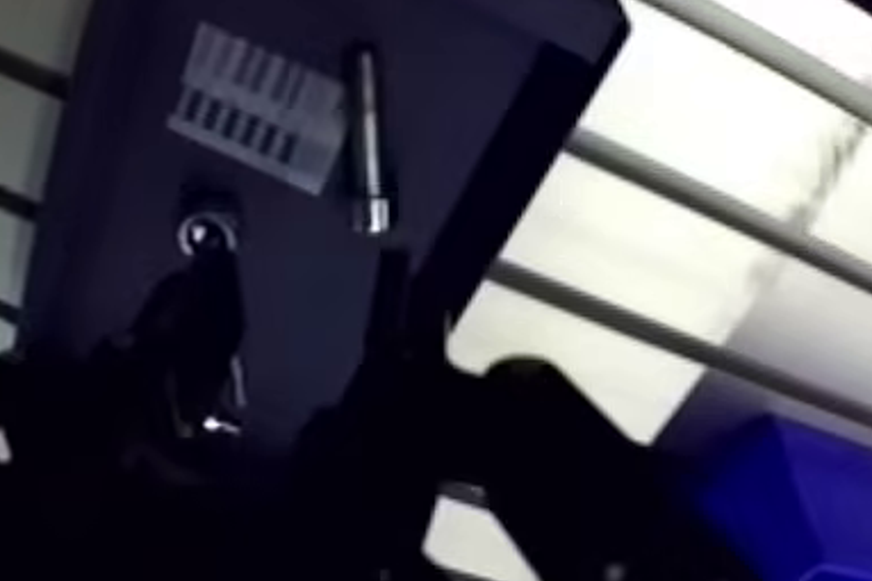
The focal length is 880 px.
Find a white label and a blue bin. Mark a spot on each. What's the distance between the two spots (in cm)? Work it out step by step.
White label: at (260, 105), depth ~ 24.2 cm
Blue bin: at (825, 506), depth ~ 25.7 cm
Difference across the image ~ 21.8 cm
Depth difference = 25.7 - 24.2 = 1.5 cm
Total distance = sqrt(difference across the image**2 + depth difference**2) = sqrt(21.8**2 + 1.5**2) = 21.9 cm
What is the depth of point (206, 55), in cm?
23.5
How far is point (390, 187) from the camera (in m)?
0.244
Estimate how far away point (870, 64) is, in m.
0.233
